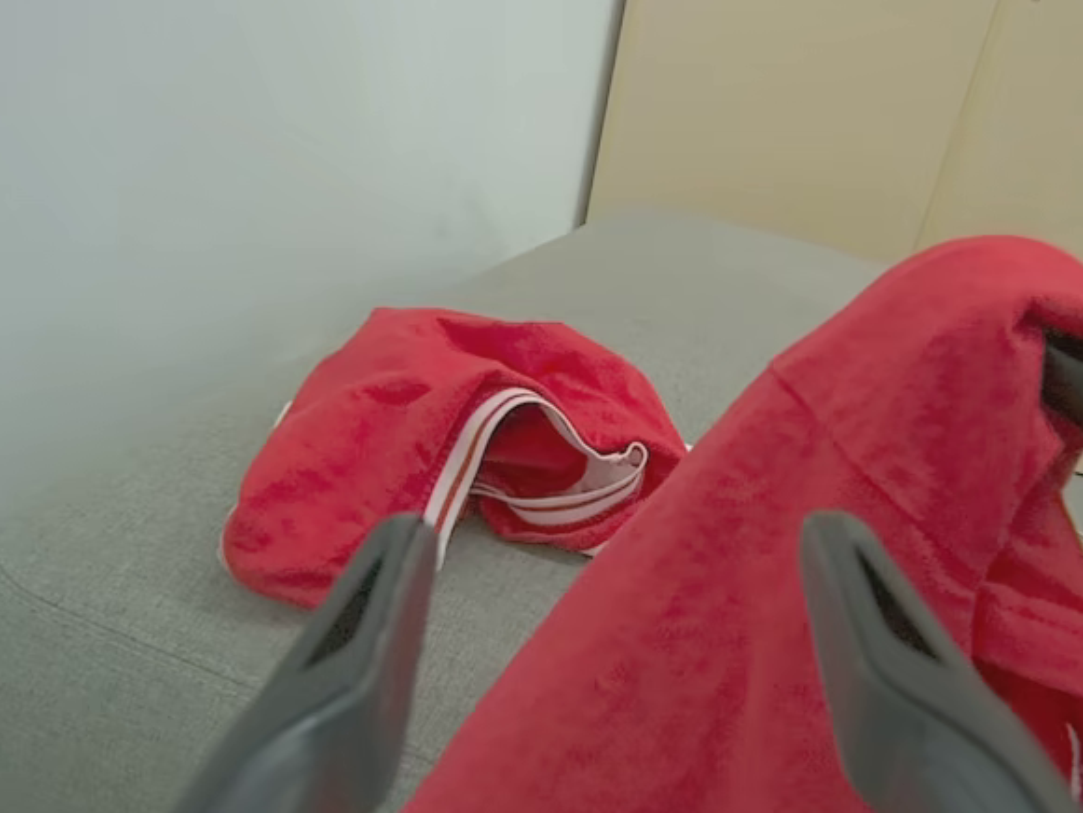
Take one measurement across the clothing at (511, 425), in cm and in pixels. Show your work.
Physical size ≈ 19.8 cm
Edge pixels: (244, 477), (658, 398)
Apparent size = sqrt((658 - 244)^2 + (477 - 398)^2) = 421 px
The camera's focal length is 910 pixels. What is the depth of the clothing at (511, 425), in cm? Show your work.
Distance from the camera = focal length * physical size / apparent size = 910 * 19.8 / 421 = 42.8 cm
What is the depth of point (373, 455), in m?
0.398
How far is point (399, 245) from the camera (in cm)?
112.9
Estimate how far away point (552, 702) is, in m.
0.202
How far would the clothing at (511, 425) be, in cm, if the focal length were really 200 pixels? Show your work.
Distance from the camera = focal length * physical size / apparent size = 200 * 19.8 / 421 = 9.4 cm
